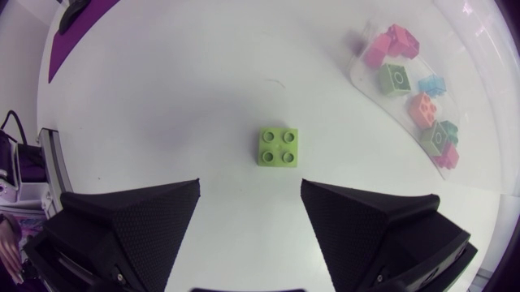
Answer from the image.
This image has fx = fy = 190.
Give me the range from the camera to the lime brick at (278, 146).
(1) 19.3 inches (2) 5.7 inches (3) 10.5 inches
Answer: (2)
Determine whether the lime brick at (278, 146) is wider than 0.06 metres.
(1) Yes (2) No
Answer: (2)
